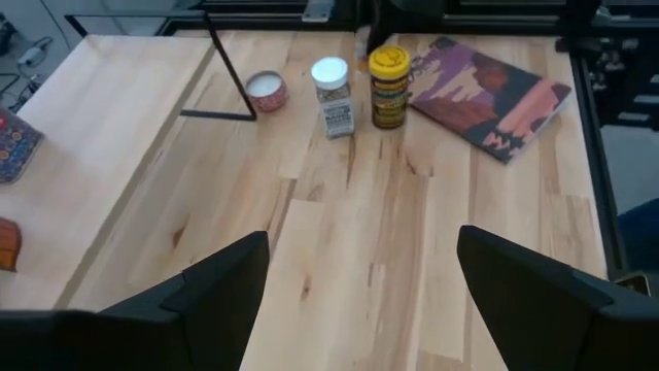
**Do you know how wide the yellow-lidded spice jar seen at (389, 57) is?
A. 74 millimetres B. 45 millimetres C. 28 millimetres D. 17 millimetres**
B

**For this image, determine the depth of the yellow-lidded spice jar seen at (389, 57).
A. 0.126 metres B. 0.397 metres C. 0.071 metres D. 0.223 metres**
B

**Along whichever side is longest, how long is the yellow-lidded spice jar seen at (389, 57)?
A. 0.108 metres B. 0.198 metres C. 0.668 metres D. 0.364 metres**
A

